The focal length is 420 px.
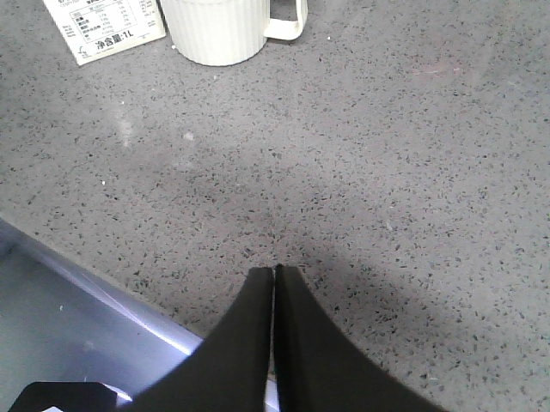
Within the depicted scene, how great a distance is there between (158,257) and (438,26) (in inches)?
10.80

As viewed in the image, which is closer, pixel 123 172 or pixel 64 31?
pixel 123 172

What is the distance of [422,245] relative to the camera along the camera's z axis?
239mm

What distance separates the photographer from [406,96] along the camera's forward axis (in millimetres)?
297

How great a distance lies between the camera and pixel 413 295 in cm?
22.4

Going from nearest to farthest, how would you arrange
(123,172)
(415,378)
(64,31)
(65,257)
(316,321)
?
(316,321) < (415,378) < (65,257) < (123,172) < (64,31)

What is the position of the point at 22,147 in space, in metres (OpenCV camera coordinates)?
(-0.162, -0.032, 0.278)

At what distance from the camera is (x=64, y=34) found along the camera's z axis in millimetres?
296

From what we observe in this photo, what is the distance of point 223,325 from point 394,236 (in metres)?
0.178

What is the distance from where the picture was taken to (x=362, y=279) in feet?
0.753

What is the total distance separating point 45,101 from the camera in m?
0.297

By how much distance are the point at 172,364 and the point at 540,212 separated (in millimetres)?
226

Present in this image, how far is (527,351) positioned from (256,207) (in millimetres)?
158

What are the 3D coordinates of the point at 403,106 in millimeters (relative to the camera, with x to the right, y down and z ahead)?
(90, -62, 293)

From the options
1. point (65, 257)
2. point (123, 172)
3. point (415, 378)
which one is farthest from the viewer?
point (123, 172)

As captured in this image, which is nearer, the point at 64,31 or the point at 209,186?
the point at 209,186

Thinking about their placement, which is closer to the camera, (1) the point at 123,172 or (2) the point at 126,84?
(1) the point at 123,172

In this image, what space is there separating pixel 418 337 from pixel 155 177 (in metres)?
0.177

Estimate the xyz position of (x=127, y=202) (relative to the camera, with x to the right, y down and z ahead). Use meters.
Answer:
(-0.087, 0.004, 0.256)

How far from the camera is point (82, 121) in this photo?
288mm

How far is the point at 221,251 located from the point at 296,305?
15.2cm

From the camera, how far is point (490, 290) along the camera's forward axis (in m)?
0.226

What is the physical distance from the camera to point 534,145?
0.275 metres
